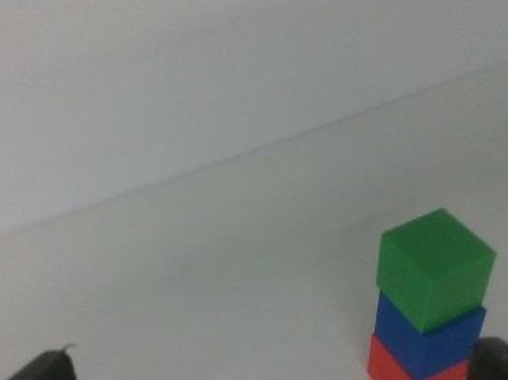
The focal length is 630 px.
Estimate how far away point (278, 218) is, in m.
0.67
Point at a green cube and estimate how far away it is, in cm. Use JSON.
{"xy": [437, 261], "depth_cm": 38.6}
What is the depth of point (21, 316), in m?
0.58
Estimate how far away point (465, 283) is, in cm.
39.5
